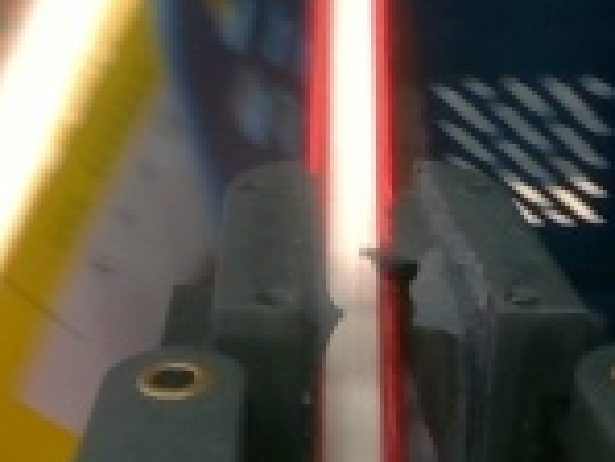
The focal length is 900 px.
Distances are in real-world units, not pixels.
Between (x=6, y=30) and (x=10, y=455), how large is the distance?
0.085 m

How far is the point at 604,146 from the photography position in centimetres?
27.8

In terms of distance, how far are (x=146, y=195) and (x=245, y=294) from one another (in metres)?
0.125

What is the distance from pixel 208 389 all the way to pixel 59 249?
0.369 feet

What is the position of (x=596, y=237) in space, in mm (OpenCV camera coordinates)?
(104, 2, 329)

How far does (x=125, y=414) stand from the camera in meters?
0.066

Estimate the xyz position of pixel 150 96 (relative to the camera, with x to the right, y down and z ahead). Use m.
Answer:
(-0.034, -0.029, 0.194)

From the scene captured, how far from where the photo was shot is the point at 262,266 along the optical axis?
0.082m

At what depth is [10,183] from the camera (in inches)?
6.53

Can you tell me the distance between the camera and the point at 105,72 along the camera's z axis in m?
0.179

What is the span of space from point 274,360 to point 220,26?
3.06 inches

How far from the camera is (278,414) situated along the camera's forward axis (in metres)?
0.078

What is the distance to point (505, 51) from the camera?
244 mm

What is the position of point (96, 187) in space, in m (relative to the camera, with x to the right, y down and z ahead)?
(-0.043, -0.009, 0.182)

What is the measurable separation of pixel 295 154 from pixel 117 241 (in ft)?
0.145

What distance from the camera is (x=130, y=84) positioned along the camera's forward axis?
0.186 m

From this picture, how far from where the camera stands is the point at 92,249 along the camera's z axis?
18.3cm

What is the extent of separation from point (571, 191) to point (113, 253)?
174 millimetres
